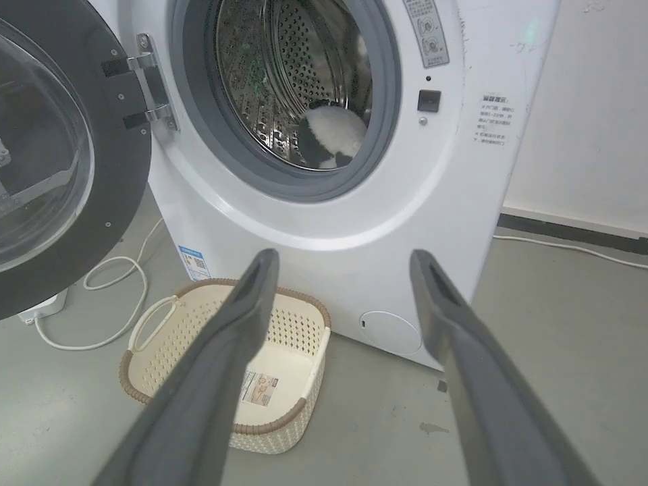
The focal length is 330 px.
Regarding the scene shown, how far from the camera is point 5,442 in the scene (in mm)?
571

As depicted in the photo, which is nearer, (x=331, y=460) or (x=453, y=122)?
(x=453, y=122)

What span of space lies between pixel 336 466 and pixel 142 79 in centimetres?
65.7

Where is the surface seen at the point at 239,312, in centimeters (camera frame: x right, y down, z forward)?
(-2.1, 1.7, 8.3)

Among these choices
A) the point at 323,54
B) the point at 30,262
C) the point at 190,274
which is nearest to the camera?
the point at 30,262

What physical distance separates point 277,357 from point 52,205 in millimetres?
441

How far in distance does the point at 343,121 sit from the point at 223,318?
644mm

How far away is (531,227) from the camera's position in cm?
88.9

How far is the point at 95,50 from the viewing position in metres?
0.425

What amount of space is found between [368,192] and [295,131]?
1.051 feet

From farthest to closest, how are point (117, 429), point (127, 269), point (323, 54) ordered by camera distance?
1. point (127, 269)
2. point (323, 54)
3. point (117, 429)

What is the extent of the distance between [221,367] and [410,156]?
37.2 cm

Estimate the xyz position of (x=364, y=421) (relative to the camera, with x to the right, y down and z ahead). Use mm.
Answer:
(68, 305, 561)

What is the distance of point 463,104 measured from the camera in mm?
318

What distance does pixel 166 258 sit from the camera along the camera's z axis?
0.944 m

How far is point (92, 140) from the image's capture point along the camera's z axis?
0.431 m

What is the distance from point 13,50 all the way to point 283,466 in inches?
25.52

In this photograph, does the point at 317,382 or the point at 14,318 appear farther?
the point at 14,318

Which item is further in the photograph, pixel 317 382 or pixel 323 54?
pixel 323 54

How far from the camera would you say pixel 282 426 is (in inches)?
16.58

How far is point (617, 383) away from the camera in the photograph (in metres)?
0.563

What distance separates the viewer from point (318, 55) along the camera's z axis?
0.716 m

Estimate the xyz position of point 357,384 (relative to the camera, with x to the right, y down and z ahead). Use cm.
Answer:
(6.2, 26.3, 61.3)
